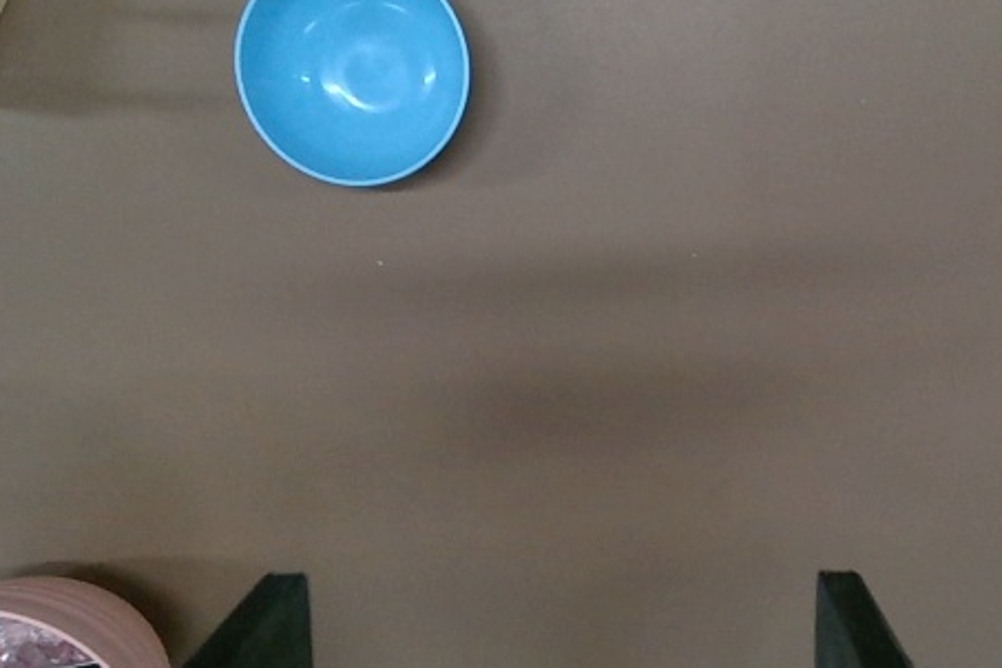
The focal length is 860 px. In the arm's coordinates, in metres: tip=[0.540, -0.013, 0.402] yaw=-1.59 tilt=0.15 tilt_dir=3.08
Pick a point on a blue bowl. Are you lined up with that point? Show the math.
Blue bowl: at (350, 45)
Where the gripper would land: (608, 214)
Gap right in the image ≈ -0.154 m
Gap up in the image ≈ 0.109 m
Image right, in the arm's axes = (cos(yaw), sin(yaw)) = (cos(-1.59), sin(-1.59)) = (-0.019, -1.000)
Image up, in the arm's axes = (-sin(yaw), cos(yaw)) = (1.000, -0.019)
Move = gap right × image right + gap up × image up = -0.154 × (-0.019, -1.000) + 0.109 × (1.000, -0.019) = (0.112, 0.152) m
Target = tip + move = (0.540, -0.013) + (0.112, 0.152) = (0.652, 0.139) m
Distance to move = √(0.112² + 0.152²) = 0.189 m
Lined up (within 0.02 m)? 0.189 ≥ 0.02, so no
